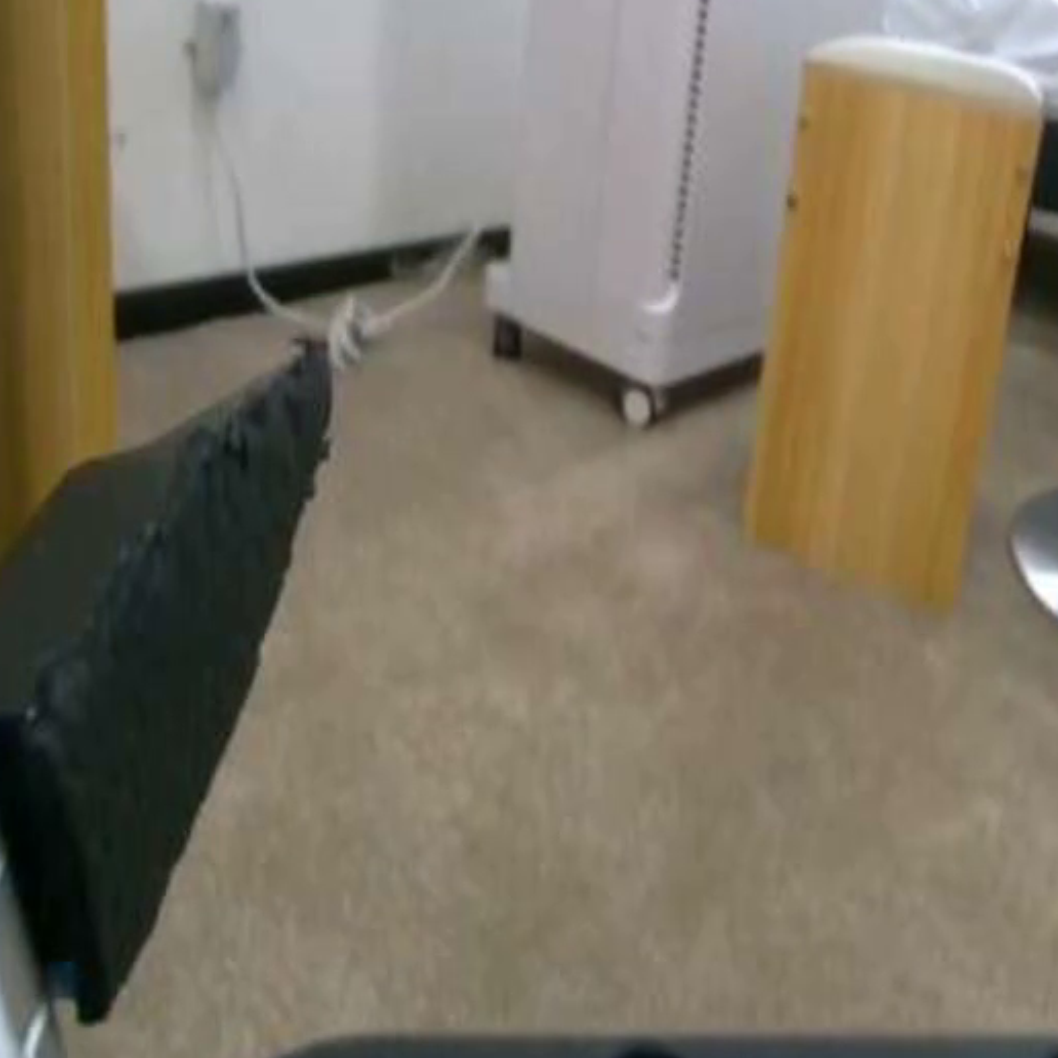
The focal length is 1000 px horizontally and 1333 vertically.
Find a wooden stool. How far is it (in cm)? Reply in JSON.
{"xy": [915, 138], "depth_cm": 95.0}
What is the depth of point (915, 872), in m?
0.751
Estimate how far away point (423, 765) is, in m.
0.775
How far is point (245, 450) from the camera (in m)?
0.105
